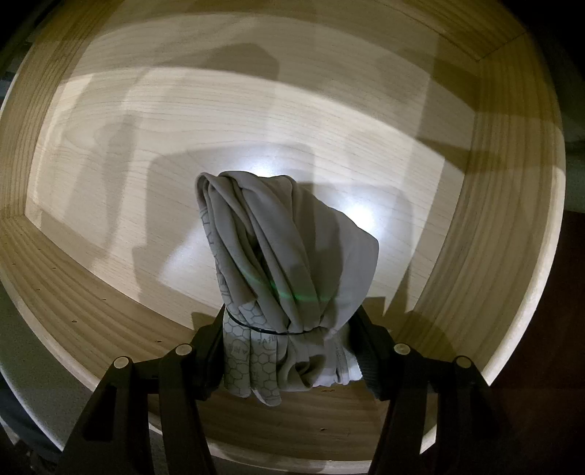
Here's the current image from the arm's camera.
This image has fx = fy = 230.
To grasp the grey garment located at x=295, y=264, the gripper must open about 64 mm.
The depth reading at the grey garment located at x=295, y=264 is 78 mm.
